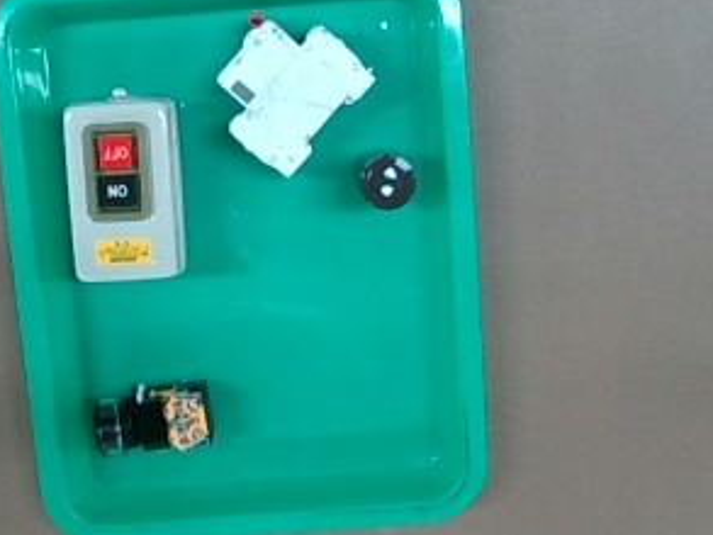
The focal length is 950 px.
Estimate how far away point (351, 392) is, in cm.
57.3
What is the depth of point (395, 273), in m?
0.563
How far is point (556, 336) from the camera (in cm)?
57.1
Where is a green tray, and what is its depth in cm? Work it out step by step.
Pixel: (327, 312)
Edge pixels: (14, 267), (475, 231)
Span in the image = √((475 − 14)² + (267 − 231)²) = 462 px
True span ≈ 26.1 cm
Depth = focal length × true span / span in the image = 950 × 26.1 / 462 = 53.7 cm
